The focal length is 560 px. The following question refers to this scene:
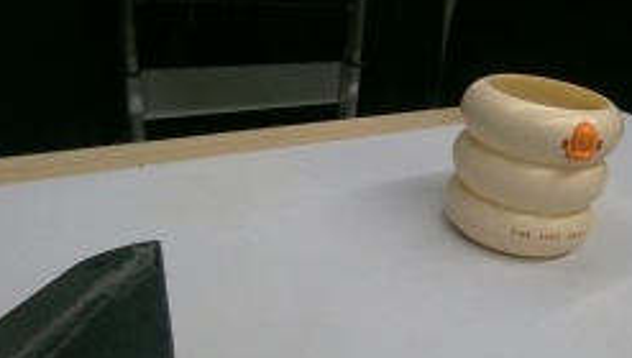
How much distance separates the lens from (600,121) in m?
0.309

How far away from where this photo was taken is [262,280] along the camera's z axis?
1.014ft

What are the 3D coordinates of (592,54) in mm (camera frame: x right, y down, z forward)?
(780, -353, 1509)

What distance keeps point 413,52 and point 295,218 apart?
6.645ft

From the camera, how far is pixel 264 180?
42.8 cm

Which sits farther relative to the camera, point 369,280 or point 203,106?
point 203,106

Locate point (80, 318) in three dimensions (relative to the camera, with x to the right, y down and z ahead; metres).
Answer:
(-0.027, 0.017, 0.068)

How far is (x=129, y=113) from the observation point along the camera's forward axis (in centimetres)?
165.8

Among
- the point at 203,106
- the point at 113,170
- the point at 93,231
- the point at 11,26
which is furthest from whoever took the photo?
the point at 203,106

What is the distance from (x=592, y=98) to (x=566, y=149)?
0.072 meters

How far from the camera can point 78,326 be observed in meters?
0.067

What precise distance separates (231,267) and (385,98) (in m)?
2.123

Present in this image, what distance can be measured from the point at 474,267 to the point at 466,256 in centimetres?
1.1

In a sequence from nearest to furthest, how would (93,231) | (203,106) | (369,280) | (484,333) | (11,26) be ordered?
(484,333) → (369,280) → (93,231) → (11,26) → (203,106)

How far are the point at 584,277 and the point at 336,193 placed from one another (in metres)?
0.184

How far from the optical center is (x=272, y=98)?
1922 millimetres

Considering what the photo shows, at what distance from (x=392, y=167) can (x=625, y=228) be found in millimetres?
192

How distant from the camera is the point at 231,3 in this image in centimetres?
183.1

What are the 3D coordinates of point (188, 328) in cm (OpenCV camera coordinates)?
(-6.0, 7.2, 27.0)

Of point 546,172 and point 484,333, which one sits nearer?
point 484,333

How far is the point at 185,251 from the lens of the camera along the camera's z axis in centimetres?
33.1

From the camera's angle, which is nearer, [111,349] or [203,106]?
[111,349]

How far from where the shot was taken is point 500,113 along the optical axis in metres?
0.320
